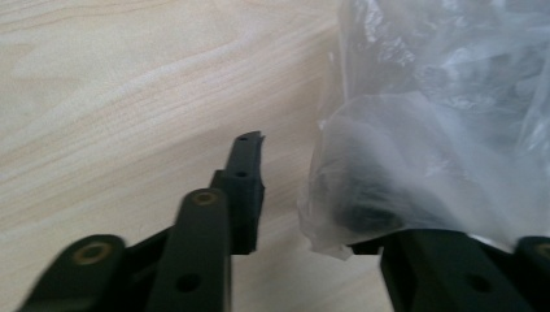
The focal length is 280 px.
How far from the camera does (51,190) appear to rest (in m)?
0.120

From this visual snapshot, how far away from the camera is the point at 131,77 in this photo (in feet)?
0.414

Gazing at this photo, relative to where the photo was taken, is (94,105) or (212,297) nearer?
(212,297)

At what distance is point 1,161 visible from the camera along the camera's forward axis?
0.387ft

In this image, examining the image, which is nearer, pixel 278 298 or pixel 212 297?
pixel 212 297

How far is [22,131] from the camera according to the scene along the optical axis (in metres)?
0.120

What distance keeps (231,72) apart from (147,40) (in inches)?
1.59

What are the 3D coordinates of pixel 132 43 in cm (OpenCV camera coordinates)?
(-6.4, -5.1, 12.7)

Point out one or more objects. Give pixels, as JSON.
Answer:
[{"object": "bag", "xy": [415, 181]}]

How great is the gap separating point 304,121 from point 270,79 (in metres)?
0.025

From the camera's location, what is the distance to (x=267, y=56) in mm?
134

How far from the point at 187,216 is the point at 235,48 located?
92 mm

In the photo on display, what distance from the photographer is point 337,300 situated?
0.131 m

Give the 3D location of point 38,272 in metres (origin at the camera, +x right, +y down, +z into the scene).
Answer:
(-0.100, 0.049, 0.118)

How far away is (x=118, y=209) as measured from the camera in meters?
0.122

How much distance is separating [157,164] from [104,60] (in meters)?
0.052

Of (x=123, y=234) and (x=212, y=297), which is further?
(x=123, y=234)

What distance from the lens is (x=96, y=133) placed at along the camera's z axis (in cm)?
12.3
